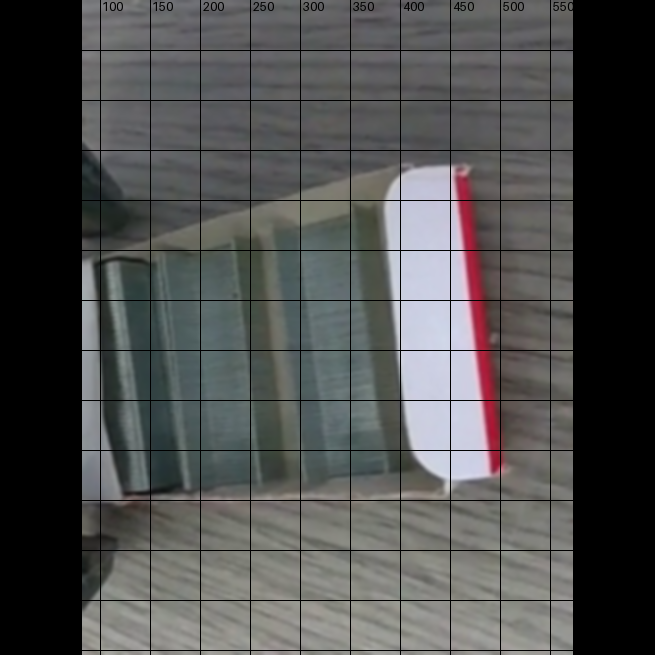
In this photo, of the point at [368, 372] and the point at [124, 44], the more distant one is the point at [124, 44].
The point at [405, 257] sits 11.0 cm from the camera.
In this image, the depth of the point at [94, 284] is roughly 13.6 cm.
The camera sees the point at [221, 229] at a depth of 13.1 cm.
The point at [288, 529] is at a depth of 13.1 cm.
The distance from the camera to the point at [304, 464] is 12.9 cm.
